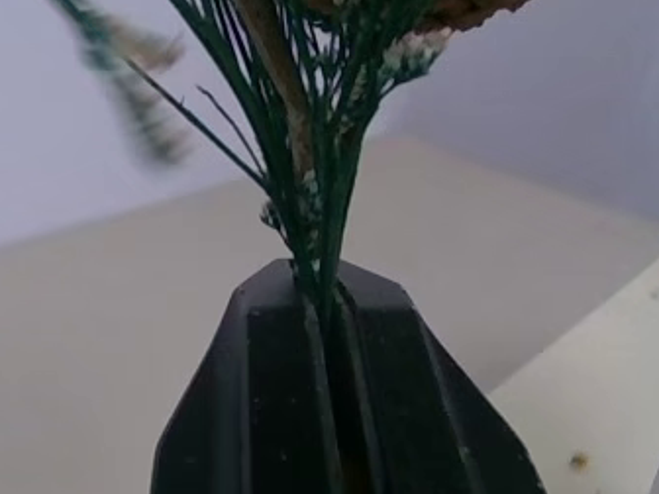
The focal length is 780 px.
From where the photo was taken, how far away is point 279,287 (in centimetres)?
8.4

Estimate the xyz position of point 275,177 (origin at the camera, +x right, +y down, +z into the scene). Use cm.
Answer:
(-0.6, -0.8, 8.7)

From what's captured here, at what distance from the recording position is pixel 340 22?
8.4 cm

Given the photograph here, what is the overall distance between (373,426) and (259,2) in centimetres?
4.7

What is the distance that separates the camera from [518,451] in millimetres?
70

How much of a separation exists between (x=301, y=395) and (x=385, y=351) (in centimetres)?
1.0

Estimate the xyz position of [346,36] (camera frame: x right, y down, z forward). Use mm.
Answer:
(2, -23, 84)

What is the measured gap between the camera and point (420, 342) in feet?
0.254

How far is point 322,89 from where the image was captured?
3.34 inches

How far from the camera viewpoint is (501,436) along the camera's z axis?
71 millimetres

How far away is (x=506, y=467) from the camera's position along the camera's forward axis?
0.226ft

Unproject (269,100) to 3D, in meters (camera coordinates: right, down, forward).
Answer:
(-0.007, -0.017, 0.087)

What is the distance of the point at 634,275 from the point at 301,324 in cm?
71.7

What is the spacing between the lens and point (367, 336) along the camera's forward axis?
7.7 centimetres

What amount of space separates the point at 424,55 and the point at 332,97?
1.1 centimetres

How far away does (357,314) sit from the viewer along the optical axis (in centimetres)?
8.0
